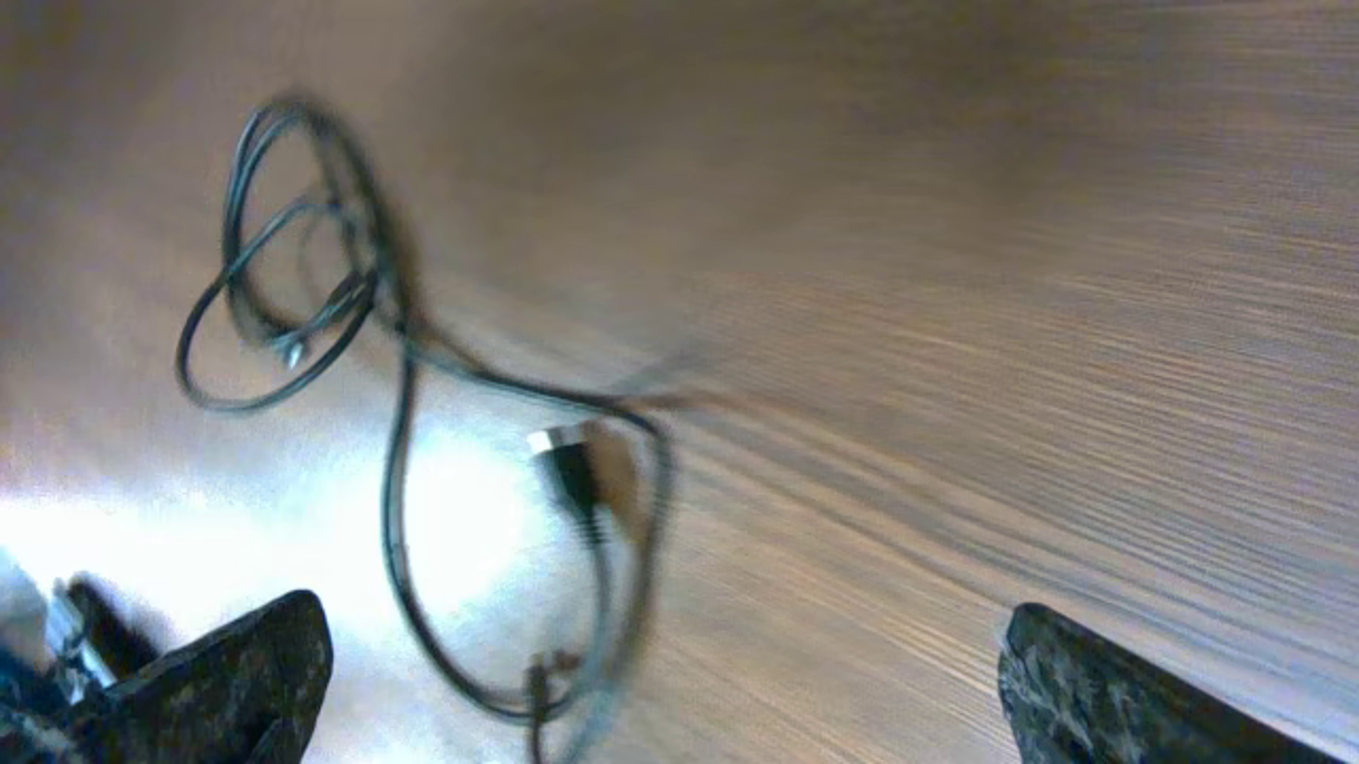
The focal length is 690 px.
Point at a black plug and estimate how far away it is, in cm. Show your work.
Position in the image: (559, 444)
Edge pixels: (554, 427), (580, 528)
Apparent size = √((580 − 554)² + (528 − 427)²) = 104 px
Real size ≈ 4.4 cm
Depth = focal length × real size ÷ apparent size = 690 × 4.4 ÷ 104 = 29.2 cm
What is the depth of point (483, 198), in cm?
32.9
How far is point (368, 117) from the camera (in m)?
0.38
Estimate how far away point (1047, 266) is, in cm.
20.0
